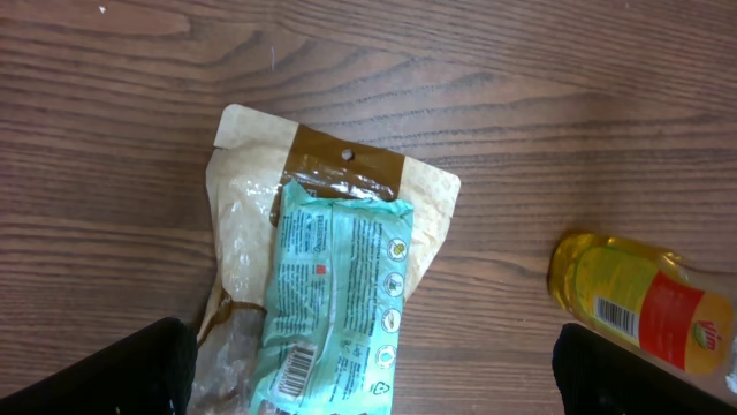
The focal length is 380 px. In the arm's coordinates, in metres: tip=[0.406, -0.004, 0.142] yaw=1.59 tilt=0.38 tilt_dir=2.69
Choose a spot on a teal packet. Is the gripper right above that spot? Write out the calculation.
Teal packet: pixel (326, 367)
Where the gripper would land: (332, 247)
Error right in the picture ≈ -0.004 m
Error up in the picture ≈ -0.063 m
Picture right, in the arm's axes = (cos(yaw), sin(yaw)) = (cos(1.59), sin(1.59)) = (-0.019, 1.000)
Picture up, in the arm's axes = (-sin(yaw), cos(yaw)) = (-1.000, -0.019)
Move = error right × picture right + error up × picture up = -0.004 × (-0.019, 1.000) + (-0.063) × (-1.000, -0.019) = (0.063, -0.003) m
Target = tip + move = (0.406, -0.004) + (0.063, -0.003) = (0.469, -0.007) m
Distance to move = √(0.063² + (-0.003)²) = 0.063 m
Lined up (within 0.02 m)? 0.063 ≥ 0.02, so no
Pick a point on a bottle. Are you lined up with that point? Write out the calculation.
Bottle: pixel (625, 284)
Where the gripper would land: (332, 247)
Error right in the picture ≈ 0.174 m
Error up in the picture ≈ -0.025 m
Picture right, in the arm's axes = (cos(yaw), sin(yaw)) = (cos(1.59), sin(1.59)) = (-0.019, 1.000)
Picture up, in the arm's axes = (-sin(yaw), cos(yaw)) = (-1.000, -0.019)
Move = error right × picture right + error up × picture up = 0.174 × (-0.019, 1.000) + (-0.025) × (-1.000, -0.019) = (0.022, 0.174) m
Target = tip + move = (0.406, -0.004) + (0.022, 0.174) = (0.428, 0.170) m
Distance to move = √(0.022² + 0.174²) = 0.175 m
Lined up (within 0.02 m)? 0.175 ≥ 0.02, so no
